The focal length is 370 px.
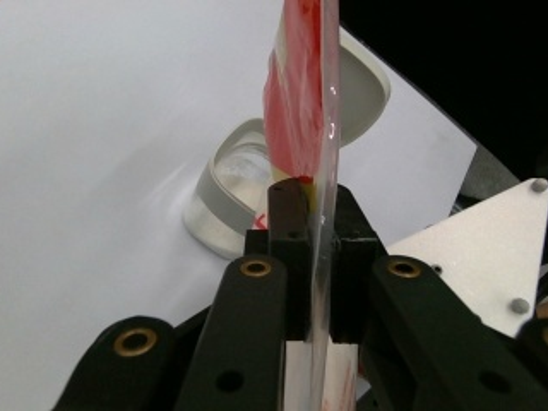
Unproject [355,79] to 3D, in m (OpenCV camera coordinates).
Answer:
(0.051, -0.080, 0.235)

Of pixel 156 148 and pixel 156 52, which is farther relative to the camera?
pixel 156 52

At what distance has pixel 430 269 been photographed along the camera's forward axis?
0.073m

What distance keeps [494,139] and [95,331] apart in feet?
4.052

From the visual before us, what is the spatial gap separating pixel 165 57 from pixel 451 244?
34.7 centimetres

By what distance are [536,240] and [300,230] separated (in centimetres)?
10.9

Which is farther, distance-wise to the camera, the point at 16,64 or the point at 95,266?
the point at 16,64

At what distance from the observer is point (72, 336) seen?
0.264m

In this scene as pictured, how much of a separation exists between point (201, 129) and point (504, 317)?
306 millimetres

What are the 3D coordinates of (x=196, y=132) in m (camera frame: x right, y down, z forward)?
(-0.077, -0.072, 0.366)

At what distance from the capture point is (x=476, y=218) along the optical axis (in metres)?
0.147

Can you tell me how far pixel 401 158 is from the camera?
0.460 metres

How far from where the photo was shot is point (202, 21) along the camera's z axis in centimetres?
42.3

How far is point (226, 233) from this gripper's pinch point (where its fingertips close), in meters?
0.191

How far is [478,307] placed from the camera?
0.136 m

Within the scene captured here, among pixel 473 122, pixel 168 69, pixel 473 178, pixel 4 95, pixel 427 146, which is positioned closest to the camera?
pixel 4 95

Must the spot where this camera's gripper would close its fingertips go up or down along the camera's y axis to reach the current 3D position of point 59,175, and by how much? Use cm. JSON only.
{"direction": "up", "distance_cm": 3.1}

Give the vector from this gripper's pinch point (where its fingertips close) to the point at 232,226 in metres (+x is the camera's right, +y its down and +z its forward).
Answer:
(-0.038, 0.009, 0.152)

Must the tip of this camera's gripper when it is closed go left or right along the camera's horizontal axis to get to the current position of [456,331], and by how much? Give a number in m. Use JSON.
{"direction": "right", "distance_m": 0.019}

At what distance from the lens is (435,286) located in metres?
0.068

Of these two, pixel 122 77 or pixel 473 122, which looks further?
pixel 473 122

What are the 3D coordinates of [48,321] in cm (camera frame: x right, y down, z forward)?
(-16.2, 8.3, 26.2)

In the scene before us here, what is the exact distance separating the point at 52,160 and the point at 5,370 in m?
0.161

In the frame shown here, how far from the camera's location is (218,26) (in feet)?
1.407

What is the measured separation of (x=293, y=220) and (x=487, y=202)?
10.0 cm

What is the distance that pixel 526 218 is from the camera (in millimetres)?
145

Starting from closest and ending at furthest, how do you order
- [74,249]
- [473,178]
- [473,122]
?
1. [74,249]
2. [473,122]
3. [473,178]
